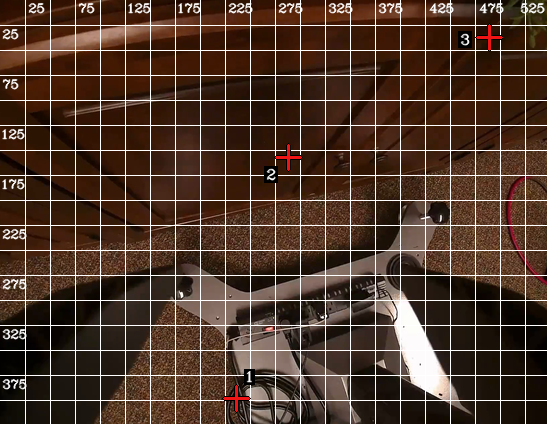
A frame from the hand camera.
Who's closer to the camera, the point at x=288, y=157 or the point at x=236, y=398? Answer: point at x=288, y=157
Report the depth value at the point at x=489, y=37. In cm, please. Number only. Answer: 24.1
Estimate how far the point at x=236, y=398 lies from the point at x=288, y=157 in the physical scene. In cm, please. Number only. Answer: 60.5
